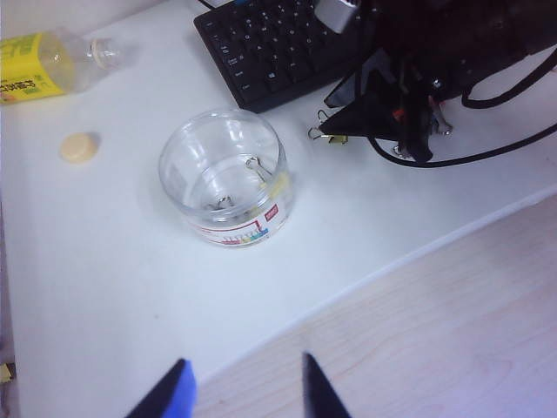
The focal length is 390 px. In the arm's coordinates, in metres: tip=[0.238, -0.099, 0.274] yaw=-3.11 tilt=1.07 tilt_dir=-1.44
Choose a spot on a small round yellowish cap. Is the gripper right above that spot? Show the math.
Small round yellowish cap: pixel (78, 148)
Where the gripper would land: below the image
Error right in the image ≈ -0.239 m
Error up in the image ≈ 0.248 m
Image right, in the arm's axes = (cos(yaw), sin(yaw)) = (cos(-3.11), sin(-3.11)) = (-1.000, -0.032)
Image up, in the arm's axes = (-sin(yaw), cos(yaw)) = (0.032, -1.000)
Move = error right · image right + error up · image up = -0.239 · (-1.000, -0.032) + 0.248 · (0.032, -1.000) = (0.247, -0.240) m
New position = tip + move = (0.238, -0.099) + (0.247, -0.240) = (0.485, -0.339) m
Distance to move = √(0.247² + (-0.240)²) = 0.344 m
Lined up (within 0.02 m)? 0.344 ≥ 0.02, so no
